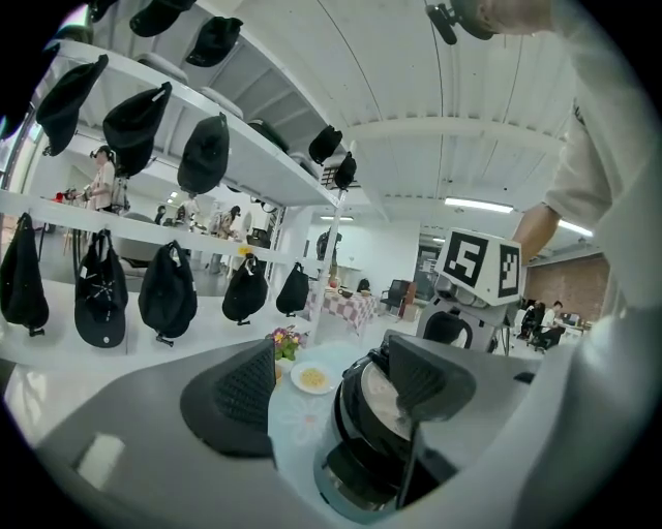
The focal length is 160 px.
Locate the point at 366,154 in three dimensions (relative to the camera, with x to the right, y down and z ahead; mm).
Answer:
(543, -1777, 2252)

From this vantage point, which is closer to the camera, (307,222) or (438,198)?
(307,222)

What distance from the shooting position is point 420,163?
208.5 cm

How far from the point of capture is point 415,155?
1950mm

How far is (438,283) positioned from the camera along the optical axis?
180mm

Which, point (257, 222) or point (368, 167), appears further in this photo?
point (257, 222)

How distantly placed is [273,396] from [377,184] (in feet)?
11.76

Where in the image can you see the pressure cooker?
(357, 465)

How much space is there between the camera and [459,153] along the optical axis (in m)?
1.54

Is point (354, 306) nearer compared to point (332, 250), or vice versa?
point (332, 250)

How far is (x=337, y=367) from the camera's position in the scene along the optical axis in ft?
1.71

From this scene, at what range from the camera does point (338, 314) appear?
1.25 m

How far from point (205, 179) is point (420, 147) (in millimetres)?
2548

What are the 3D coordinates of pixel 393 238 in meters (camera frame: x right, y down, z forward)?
(1.756, -0.700, 4.390)

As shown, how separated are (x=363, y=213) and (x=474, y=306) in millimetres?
4955

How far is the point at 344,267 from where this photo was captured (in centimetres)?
471.8

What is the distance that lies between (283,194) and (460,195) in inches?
129.32

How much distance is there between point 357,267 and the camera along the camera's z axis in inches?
183.48
